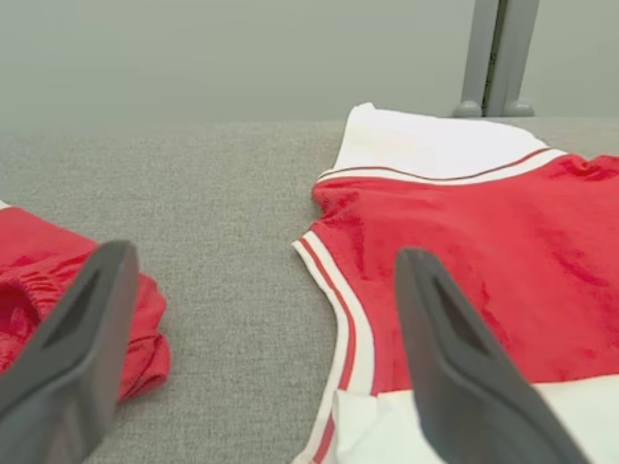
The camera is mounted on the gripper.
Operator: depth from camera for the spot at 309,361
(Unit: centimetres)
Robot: Approx. 27.2 cm.
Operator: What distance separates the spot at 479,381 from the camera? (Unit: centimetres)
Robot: Approx. 8.1 cm.
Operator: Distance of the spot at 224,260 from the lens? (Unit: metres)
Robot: Approx. 0.326 m.
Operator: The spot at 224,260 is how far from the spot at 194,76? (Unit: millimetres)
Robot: Approx. 570 mm.
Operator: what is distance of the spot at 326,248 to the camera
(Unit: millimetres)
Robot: Approx. 328 mm.
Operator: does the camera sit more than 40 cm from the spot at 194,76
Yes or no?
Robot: Yes.
